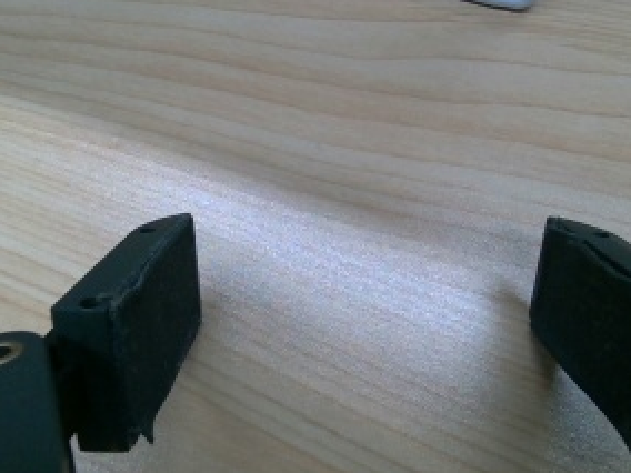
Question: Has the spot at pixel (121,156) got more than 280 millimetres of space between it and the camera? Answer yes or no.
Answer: no

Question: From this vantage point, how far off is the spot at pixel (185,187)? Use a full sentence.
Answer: The spot at pixel (185,187) appears at a camera distance of 121 millimetres.

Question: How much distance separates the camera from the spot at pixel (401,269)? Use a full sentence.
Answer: The spot at pixel (401,269) appears at a camera distance of 111 millimetres.

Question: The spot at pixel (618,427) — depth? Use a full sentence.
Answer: Measured from the camera, the spot at pixel (618,427) is 70 millimetres away.

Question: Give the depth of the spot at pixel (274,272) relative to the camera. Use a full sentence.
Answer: The distance between the camera and the spot at pixel (274,272) comes out to 111 millimetres.

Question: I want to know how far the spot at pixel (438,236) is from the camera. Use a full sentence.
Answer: In camera coordinates, the spot at pixel (438,236) has a depth of 114 millimetres.

